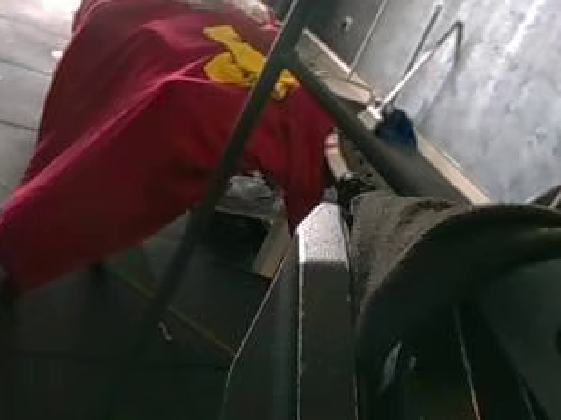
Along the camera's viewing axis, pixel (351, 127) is 65.7 cm out.
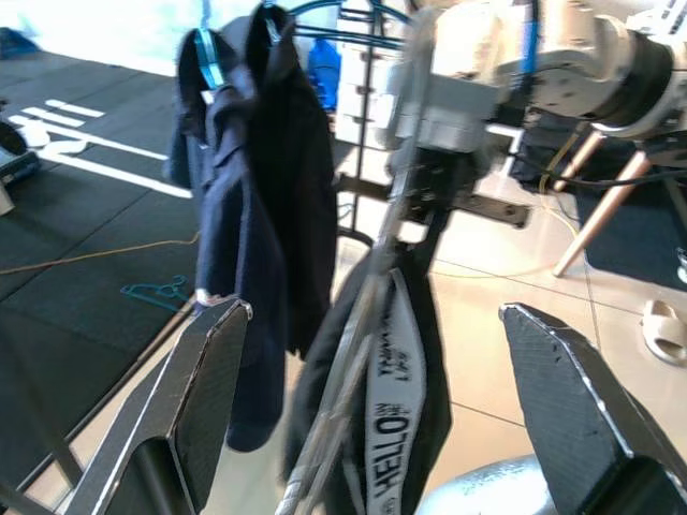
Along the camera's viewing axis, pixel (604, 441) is 6.8 cm out.
